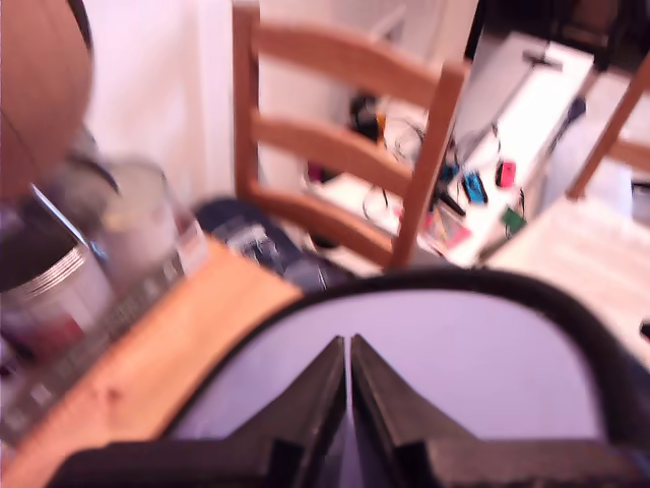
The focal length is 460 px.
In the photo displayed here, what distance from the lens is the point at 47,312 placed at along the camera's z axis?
0.35m

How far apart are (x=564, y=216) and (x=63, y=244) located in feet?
2.98

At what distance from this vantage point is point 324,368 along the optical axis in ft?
0.35

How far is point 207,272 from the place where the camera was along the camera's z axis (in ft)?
1.63

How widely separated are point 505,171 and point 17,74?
3.794 ft

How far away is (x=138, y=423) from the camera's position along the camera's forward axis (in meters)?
0.39

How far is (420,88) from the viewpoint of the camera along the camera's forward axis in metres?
0.53

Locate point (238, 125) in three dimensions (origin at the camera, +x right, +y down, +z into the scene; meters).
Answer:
(-0.141, -0.182, 0.714)

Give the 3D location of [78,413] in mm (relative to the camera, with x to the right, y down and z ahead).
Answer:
(-210, 143, 388)

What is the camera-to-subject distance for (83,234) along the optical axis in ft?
1.26

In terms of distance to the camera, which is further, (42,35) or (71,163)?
(71,163)

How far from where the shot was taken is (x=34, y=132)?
10.68 inches

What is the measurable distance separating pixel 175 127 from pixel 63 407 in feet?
1.49

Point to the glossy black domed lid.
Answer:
(407,346)

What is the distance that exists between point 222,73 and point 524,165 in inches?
33.87

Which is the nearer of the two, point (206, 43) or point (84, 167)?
point (84, 167)

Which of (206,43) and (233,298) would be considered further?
(206,43)

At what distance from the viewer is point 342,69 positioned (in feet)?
1.88
